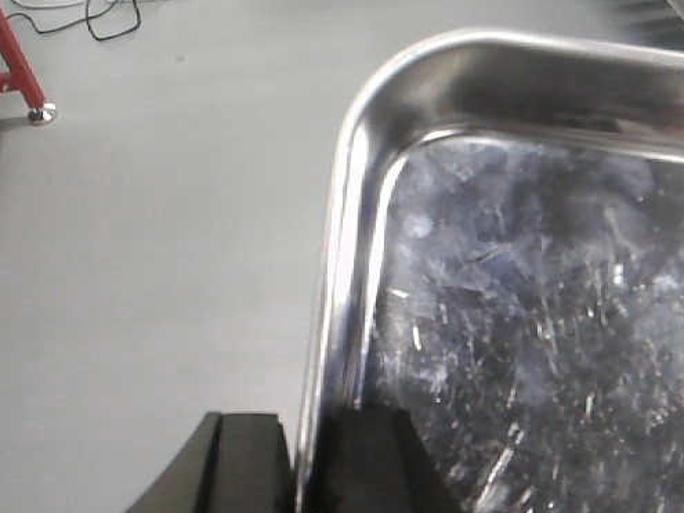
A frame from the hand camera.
Input: Does the camera see the spot at pixel (x=528, y=172) at a greater distance than the spot at pixel (x=238, y=144)? Format: JSON
Output: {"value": false}
Input: Which one is deeper in the image, the spot at pixel (x=109, y=28) or the spot at pixel (x=388, y=260)? Format: JSON
Output: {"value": "spot at pixel (x=109, y=28)"}
Input: What's the spatial distance between the spot at pixel (x=260, y=291) and the spot at pixel (x=207, y=477)? (Unit: cm) Format: JSON
Output: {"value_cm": 137}
Input: distance the spot at pixel (x=217, y=181) and the spot at pixel (x=109, y=28)
(Unit: cm) Format: JSON
Output: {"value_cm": 89}
